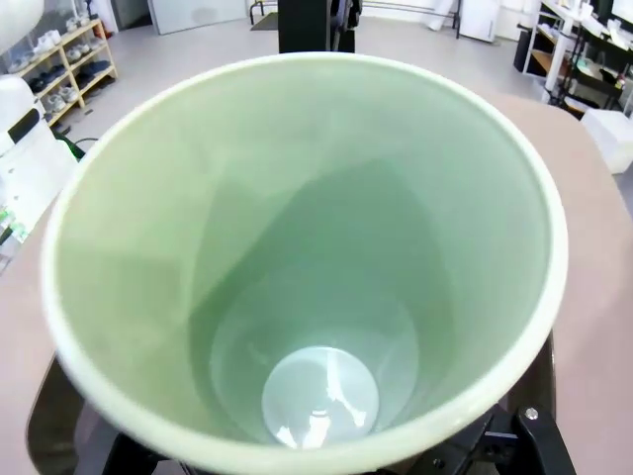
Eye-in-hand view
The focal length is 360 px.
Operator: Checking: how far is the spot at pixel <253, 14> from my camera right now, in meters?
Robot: 3.186 meters.
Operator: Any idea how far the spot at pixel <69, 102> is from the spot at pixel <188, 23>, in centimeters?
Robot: 169.9 centimeters or so.
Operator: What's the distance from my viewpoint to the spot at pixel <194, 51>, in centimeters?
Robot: That's 271.3 centimeters.
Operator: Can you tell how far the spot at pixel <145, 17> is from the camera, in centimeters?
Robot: Roughly 377.9 centimeters from the viewpoint.
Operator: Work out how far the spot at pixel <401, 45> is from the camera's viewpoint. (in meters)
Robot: Looks like 2.662 meters.
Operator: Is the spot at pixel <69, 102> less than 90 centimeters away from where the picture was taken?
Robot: No
